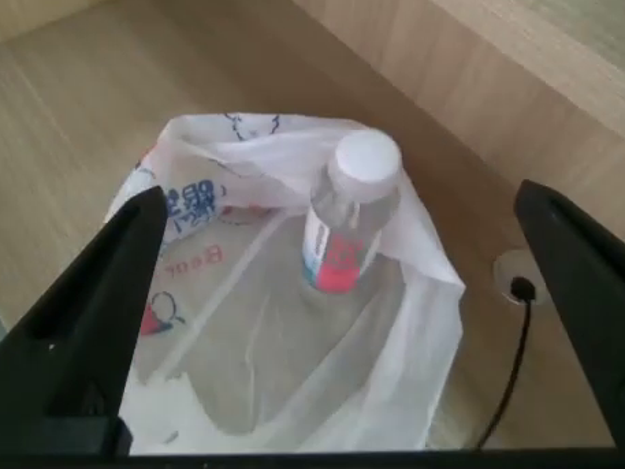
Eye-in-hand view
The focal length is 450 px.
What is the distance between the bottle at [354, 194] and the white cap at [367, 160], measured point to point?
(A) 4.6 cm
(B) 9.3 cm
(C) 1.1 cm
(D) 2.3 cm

D

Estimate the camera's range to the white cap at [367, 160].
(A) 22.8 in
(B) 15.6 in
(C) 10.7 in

C

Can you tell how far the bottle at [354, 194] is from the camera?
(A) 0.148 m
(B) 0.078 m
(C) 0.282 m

C

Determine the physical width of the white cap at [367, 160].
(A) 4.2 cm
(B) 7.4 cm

A

